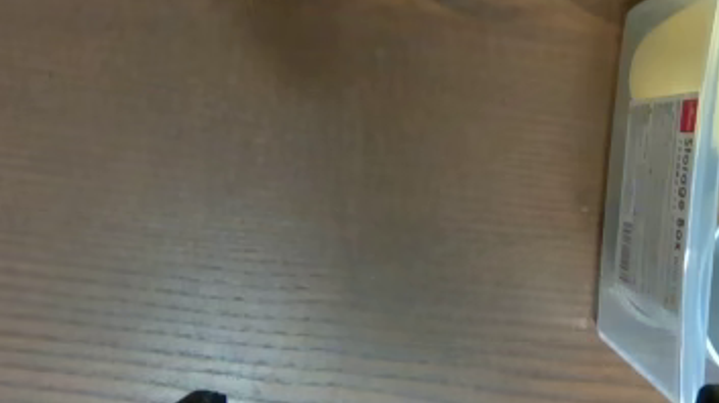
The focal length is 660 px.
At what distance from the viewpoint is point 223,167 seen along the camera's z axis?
0.941 ft

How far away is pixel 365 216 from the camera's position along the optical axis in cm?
29.4

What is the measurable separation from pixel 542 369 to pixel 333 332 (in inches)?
4.01

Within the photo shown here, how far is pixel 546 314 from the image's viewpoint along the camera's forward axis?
307 millimetres

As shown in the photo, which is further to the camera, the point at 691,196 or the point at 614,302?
the point at 614,302

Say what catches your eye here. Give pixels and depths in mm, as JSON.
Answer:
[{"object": "container", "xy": [671, 208], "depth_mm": 212}]

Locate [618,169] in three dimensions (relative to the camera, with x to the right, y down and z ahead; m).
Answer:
(0.114, -0.014, 0.279)

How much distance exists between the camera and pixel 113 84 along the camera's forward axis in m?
0.280

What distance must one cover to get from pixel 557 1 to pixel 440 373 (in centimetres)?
17.9

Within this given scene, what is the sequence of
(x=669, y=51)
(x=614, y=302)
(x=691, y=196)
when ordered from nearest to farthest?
(x=691, y=196) → (x=669, y=51) → (x=614, y=302)

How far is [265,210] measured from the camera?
0.952 ft

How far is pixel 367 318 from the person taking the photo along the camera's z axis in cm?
29.9

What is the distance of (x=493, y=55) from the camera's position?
0.293 m

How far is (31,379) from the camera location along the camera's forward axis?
0.288 metres

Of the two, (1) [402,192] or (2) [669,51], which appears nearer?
(2) [669,51]

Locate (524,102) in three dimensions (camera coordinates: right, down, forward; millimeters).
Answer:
(76, -45, 296)

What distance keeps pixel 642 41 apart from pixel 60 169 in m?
0.244

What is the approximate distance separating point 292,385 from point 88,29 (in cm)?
16.9
